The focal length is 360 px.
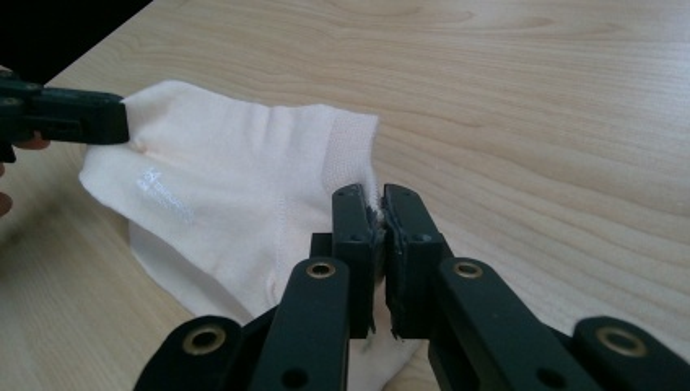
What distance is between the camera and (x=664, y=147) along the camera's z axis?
5.99 inches

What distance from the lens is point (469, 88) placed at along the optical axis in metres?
0.21

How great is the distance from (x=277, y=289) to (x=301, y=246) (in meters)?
0.01

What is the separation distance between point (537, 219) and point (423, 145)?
0.222ft

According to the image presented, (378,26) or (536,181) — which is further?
(378,26)

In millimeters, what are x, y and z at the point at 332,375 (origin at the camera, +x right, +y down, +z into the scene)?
(-2, 24, 47)

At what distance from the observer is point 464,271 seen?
69 millimetres

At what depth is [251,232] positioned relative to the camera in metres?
0.11

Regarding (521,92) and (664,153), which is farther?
(521,92)

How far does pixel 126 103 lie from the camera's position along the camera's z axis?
18.8 cm

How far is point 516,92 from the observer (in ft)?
0.64

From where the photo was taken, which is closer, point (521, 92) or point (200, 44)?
point (521, 92)

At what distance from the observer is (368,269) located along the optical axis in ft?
0.23

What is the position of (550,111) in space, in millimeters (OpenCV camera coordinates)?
(106, -43, 180)

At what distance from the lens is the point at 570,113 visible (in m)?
0.18

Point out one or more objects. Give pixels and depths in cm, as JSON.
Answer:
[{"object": "held sock", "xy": [236, 171], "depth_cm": 13.5}, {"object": "ribbed cuff", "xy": [353, 147], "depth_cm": 10.3}]

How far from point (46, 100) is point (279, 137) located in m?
0.14

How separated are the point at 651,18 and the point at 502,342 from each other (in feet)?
0.78
